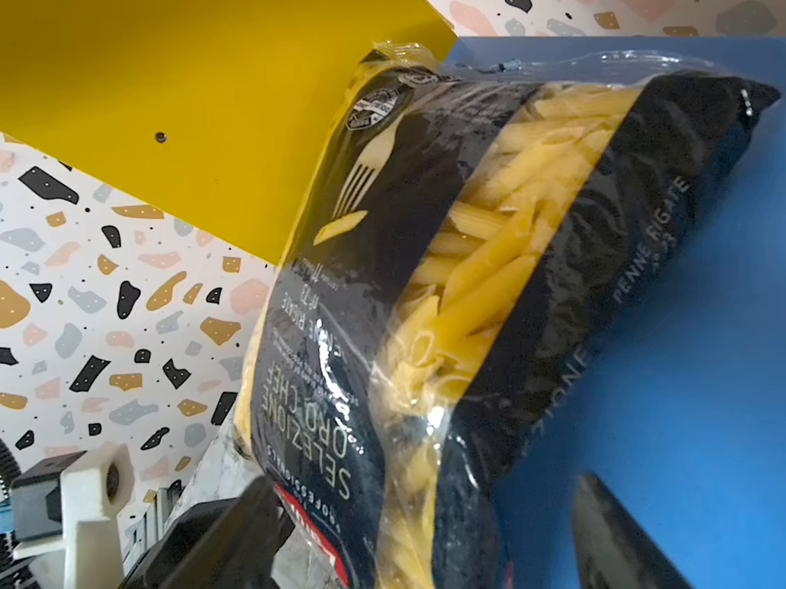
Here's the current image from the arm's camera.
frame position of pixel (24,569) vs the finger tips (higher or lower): lower
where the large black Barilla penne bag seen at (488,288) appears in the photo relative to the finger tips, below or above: above
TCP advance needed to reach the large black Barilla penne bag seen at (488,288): 0.051 m
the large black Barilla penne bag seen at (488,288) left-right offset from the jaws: right: 0.020 m
